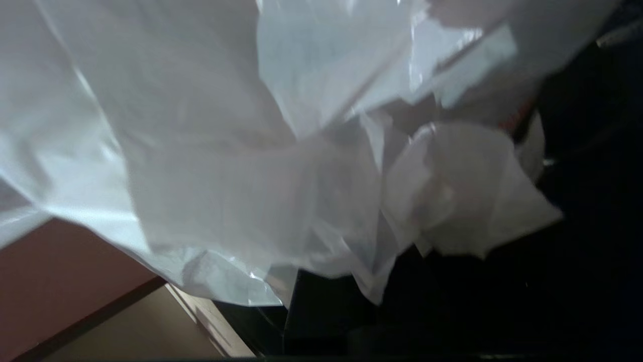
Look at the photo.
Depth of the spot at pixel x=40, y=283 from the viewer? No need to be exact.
443 millimetres.
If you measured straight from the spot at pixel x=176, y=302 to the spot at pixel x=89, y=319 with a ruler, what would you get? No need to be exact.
831 millimetres.
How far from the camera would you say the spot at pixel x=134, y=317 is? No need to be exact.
1167 millimetres.
